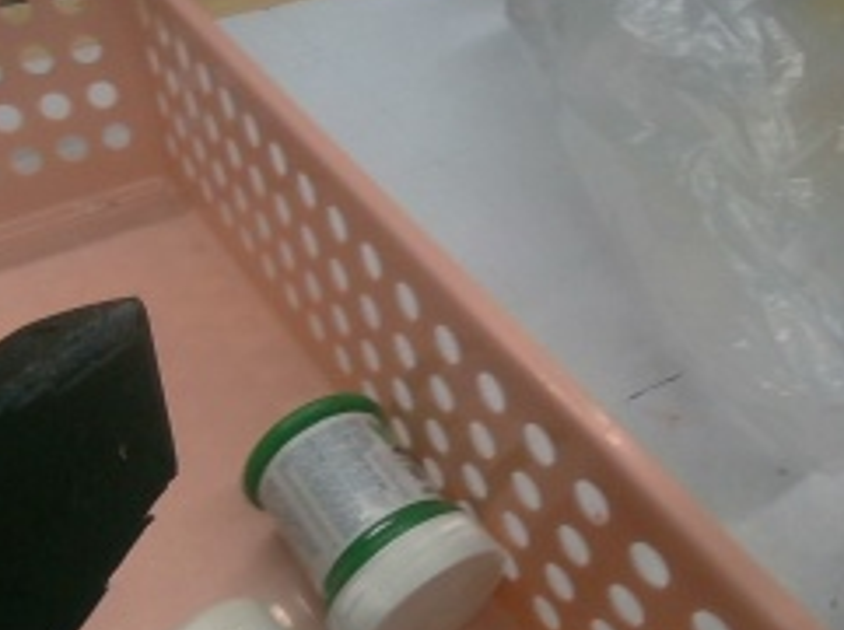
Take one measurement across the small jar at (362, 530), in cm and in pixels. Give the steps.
Real size ≈ 3.2 cm
Endpoints: (309, 575), (422, 481)
Size in the image = sqrt((422 - 309)^2 + (575 - 481)^2) = 147 px
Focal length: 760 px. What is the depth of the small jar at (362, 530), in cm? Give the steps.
Depth = focal length * real size / size in the image = 760 * 3.2 / 147 = 16.5 cm
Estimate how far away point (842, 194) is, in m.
0.212
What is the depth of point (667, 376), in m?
0.248
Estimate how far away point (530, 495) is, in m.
0.154
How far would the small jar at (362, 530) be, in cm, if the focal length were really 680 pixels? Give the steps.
Depth = focal length * real size / size in the image = 680 * 3.2 / 147 = 14.8 cm
